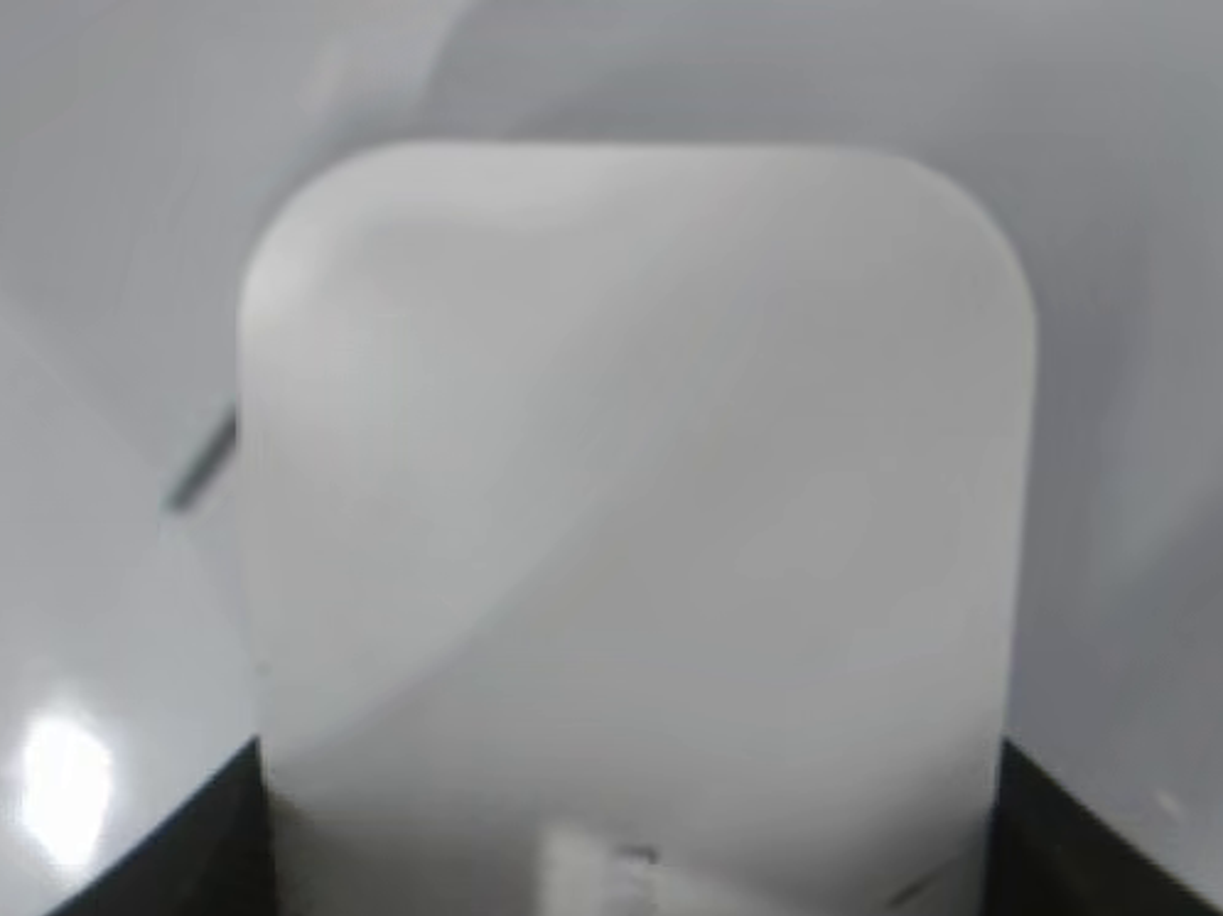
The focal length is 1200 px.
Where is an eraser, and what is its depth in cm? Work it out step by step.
Position in the image: (629, 516)
Opposite edges: (259, 660), (1008, 660)
Apparent span = 1008 - 259 = 749 px
Actual span ≈ 5.9 cm
Distance from the camera = focal length * actual span / apparent span = 1200 * 5.9 / 749 = 9.5 cm
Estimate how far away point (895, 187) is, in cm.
8.8
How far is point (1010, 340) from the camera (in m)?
0.090
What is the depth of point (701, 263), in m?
0.089
